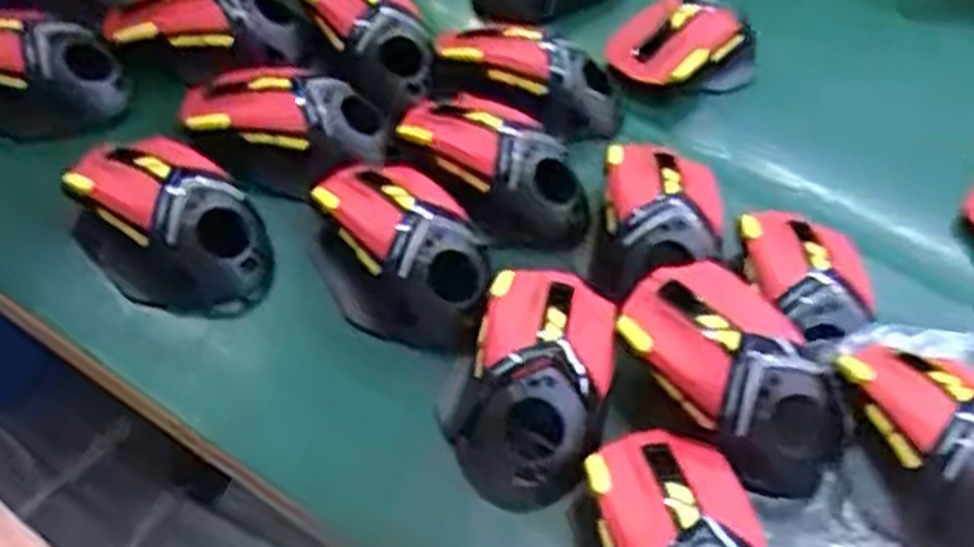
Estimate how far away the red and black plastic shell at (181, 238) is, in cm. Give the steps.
Edge pixels: (73, 236), (269, 238)
True size ≈ 10.0 cm
Apparent size = √((269 − 73)² + (238 − 236)²) = 196 px
Focal length ≈ 1020 px
Distance = focal length × true size ÷ apparent size = 1020 × 10.0 ÷ 196 = 52.0 cm
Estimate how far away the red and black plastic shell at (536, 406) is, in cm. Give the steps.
Edge pixels: (525, 268), (525, 512)
True size ≈ 11.4 cm
Apparent size = 512 − 268 = 244 px
Distance = focal length × true size ÷ apparent size = 1020 × 11.4 ÷ 244 = 47.7 cm
